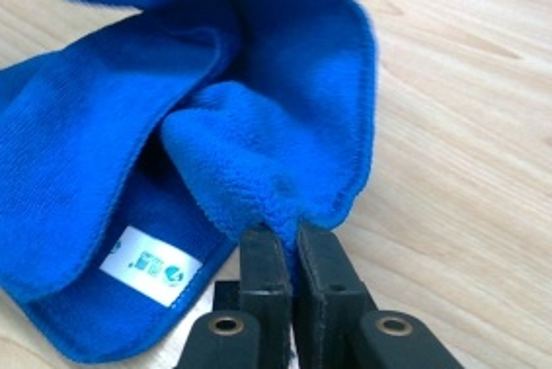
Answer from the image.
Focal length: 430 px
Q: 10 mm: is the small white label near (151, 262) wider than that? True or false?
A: True.
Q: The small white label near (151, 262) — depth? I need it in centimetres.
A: 16.6 cm.
